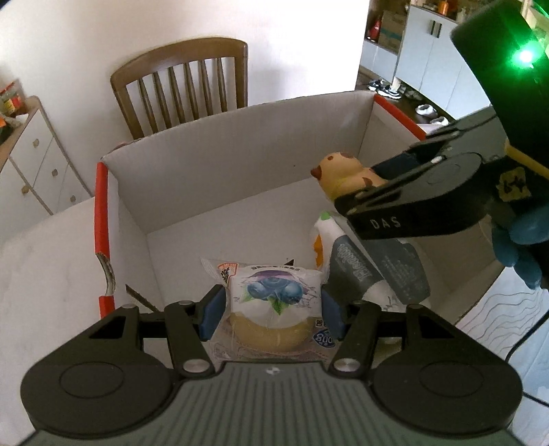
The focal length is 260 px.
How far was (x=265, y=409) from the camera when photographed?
0.043 metres

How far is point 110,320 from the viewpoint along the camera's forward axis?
0.244ft

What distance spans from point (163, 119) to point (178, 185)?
74.6 cm

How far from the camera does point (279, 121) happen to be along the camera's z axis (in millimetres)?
221

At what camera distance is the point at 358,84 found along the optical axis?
2.155m

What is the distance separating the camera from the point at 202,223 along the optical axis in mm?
264

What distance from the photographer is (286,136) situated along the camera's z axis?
0.779 feet

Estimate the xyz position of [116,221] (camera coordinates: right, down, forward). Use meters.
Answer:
(-0.111, -0.006, 0.160)

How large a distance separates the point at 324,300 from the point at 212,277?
0.131 m

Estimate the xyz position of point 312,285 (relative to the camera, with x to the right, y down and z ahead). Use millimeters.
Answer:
(23, 32, 142)

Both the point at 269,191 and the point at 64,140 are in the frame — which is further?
the point at 64,140

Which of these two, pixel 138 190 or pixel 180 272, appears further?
pixel 180 272

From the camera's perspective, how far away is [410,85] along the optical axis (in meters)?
1.867

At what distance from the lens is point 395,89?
202.9cm

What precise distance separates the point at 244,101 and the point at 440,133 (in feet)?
2.680

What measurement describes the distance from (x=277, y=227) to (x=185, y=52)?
738 millimetres

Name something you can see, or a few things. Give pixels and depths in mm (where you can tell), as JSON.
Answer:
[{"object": "box", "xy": [213, 178], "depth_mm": 241}, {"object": "clear bread packet", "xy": [275, 309]}, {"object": "grey-and-white pouch", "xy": [374, 271], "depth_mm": 159}]

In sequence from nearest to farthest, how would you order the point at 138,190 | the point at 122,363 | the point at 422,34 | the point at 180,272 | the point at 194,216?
the point at 122,363 < the point at 138,190 < the point at 180,272 < the point at 194,216 < the point at 422,34
